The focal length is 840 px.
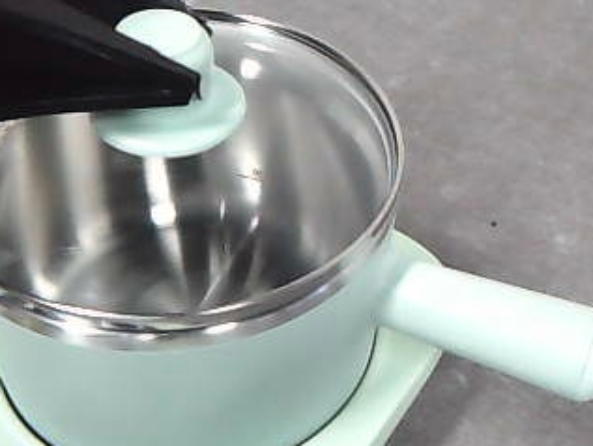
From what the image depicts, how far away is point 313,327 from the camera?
26.1 cm

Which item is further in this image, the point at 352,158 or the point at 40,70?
the point at 352,158

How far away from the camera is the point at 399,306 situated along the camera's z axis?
0.934 feet

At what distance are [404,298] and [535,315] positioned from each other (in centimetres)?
4.4

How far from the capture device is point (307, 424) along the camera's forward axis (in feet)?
1.001

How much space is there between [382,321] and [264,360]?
0.171 ft

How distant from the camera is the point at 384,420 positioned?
1.050 ft

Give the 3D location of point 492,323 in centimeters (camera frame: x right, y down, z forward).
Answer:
(6.5, 3.3, 27.4)

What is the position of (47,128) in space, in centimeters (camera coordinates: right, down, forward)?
(-8.7, -3.3, 30.9)

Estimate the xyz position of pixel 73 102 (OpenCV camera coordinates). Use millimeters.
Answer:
(-62, -33, 246)

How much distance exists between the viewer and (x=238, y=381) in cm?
26.3

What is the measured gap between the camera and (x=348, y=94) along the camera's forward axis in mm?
310

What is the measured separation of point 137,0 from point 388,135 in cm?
9.3

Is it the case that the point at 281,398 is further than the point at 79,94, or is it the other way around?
the point at 281,398

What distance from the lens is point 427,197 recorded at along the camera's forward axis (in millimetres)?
489

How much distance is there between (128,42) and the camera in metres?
0.246

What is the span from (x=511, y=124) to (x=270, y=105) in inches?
10.64

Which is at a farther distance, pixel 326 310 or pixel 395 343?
pixel 395 343

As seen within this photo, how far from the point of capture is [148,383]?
0.256 meters

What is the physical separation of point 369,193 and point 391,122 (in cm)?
2.8

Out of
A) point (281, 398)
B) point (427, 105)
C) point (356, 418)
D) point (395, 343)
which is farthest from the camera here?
point (427, 105)

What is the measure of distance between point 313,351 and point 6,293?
0.094 m

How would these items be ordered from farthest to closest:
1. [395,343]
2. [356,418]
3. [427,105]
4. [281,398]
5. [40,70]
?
1. [427,105]
2. [395,343]
3. [356,418]
4. [281,398]
5. [40,70]
